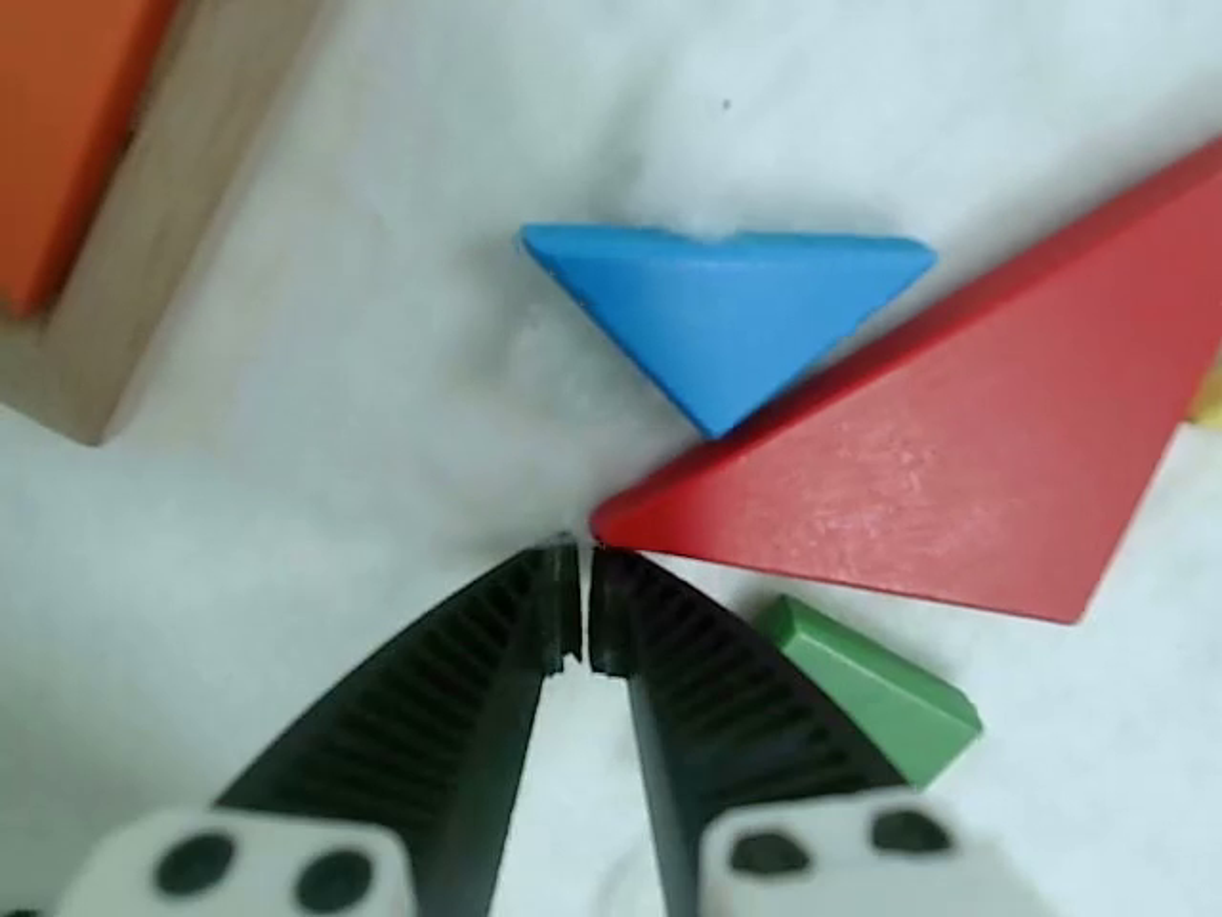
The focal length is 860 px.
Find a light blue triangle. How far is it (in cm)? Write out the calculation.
Pixel: (728, 308)
Edges: (721, 437), (728, 238)
Apparent span = √((728 - 721)² + (437 - 238)²) = 199 px
Actual span ≈ 2.4 cm
Depth = focal length × actual span / apparent span = 860 × 2.4 / 199 = 10.4 cm
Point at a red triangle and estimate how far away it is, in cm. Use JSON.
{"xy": [938, 459], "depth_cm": 11.0}
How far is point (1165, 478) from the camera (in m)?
0.121
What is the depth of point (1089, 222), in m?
0.105
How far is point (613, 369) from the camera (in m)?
0.113
